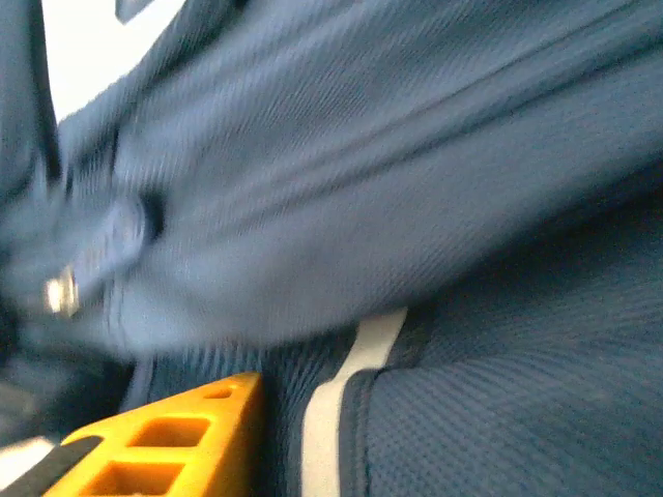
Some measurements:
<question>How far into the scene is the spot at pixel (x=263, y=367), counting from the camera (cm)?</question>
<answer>The camera is 9.2 cm from the spot at pixel (x=263, y=367).</answer>
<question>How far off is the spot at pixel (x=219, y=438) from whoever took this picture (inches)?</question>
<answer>I'd estimate 2.5 in.</answer>
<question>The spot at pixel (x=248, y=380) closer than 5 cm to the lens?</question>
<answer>No</answer>
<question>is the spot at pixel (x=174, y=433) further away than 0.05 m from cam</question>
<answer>Yes</answer>
